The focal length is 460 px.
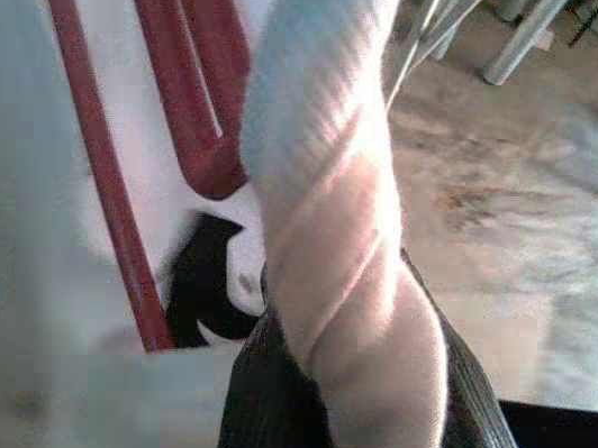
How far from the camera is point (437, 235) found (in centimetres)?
107.9

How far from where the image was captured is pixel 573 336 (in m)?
1.058

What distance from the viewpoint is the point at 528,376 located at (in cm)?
97.1

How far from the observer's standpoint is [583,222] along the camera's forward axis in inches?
49.26

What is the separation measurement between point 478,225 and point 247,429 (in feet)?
3.825

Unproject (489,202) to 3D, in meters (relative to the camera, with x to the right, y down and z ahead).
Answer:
(0.494, -0.056, 1.181)

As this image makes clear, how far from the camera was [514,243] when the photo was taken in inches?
44.88

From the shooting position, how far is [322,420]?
60 millimetres

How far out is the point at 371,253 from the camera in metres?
0.058

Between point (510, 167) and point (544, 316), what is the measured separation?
42.8cm

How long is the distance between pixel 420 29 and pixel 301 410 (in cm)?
90.1

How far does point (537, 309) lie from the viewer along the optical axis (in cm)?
106.3

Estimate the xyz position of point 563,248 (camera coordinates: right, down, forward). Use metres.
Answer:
(0.690, 0.064, 1.182)

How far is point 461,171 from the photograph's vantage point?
1206mm

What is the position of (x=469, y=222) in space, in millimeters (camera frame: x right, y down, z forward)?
(421, -3, 1128)
